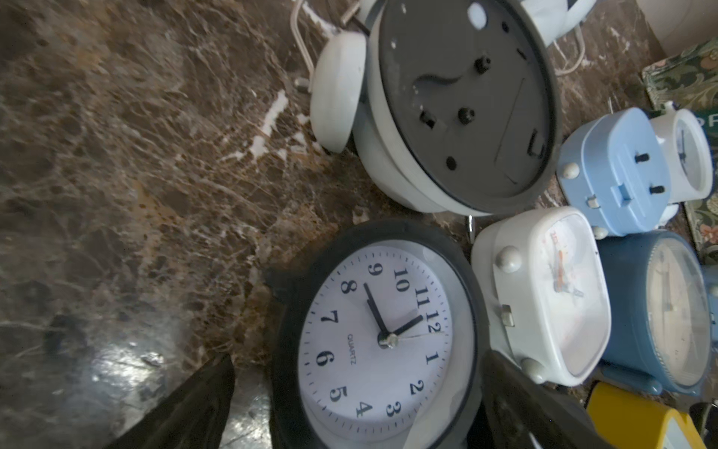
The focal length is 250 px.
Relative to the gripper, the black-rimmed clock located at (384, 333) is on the right.
